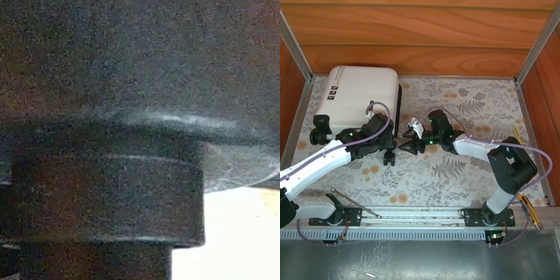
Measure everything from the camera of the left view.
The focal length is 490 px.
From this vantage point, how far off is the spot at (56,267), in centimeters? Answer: 6.4 cm
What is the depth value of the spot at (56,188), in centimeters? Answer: 6.1 cm
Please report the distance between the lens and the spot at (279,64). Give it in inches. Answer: 2.5 in
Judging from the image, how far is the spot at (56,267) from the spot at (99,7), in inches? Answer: 1.3 in
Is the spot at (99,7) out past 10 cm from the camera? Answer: no
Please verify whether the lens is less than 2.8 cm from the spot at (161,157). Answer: no
